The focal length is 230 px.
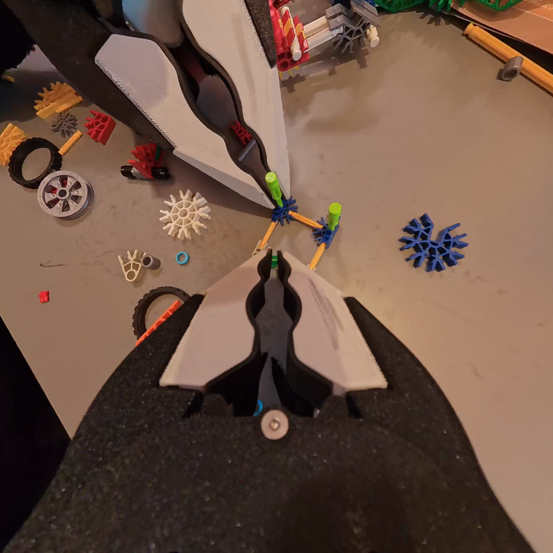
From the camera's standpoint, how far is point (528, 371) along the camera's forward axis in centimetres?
13.4

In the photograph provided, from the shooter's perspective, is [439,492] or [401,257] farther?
[401,257]

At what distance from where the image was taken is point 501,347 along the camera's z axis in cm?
13.8

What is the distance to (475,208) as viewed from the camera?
15.2 cm

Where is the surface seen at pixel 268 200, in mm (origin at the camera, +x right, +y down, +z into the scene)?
(-5, -48, 145)

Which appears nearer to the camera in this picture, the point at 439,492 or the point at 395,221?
the point at 439,492

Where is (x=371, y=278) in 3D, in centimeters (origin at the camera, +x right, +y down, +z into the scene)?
(6.3, 0.2, 15.4)

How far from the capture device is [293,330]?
80mm

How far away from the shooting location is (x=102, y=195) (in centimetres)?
19.0

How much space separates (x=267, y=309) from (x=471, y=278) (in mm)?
131

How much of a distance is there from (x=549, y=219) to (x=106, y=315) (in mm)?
306

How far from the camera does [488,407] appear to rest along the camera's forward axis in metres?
0.134

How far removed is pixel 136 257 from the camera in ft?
0.564

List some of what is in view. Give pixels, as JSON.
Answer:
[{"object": "dark-green rod", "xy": [274, 259]}]

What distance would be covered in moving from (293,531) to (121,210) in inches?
8.50

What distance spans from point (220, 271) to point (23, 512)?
1.009 ft

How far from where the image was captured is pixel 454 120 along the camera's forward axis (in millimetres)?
163

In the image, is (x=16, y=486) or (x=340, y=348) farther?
(x=16, y=486)
